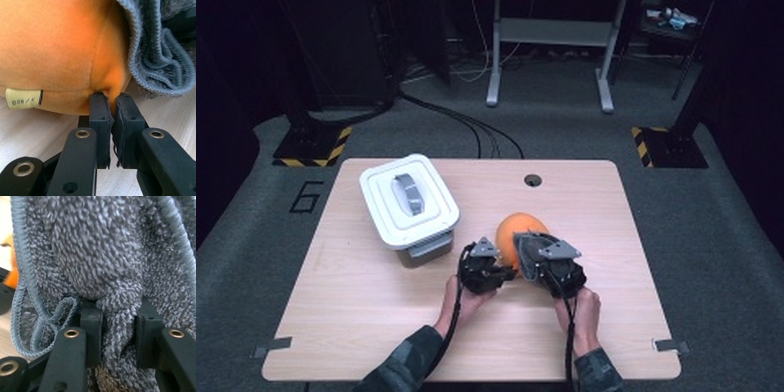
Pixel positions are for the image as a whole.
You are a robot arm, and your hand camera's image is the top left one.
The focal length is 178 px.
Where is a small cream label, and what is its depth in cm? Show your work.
Pixel: (23, 98)
Edge pixels: (6, 98), (42, 98)
Size in the image = 42 - 6 = 36 px
True size ≈ 1.9 cm
Depth = focal length × true size / size in the image = 178 × 1.9 / 36 = 9.4 cm
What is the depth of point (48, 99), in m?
0.106
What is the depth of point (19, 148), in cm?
12.0
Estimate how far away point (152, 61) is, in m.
0.116
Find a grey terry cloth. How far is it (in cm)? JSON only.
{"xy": [161, 52], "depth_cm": 11.0}
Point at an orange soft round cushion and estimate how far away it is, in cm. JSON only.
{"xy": [22, 45], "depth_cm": 8.7}
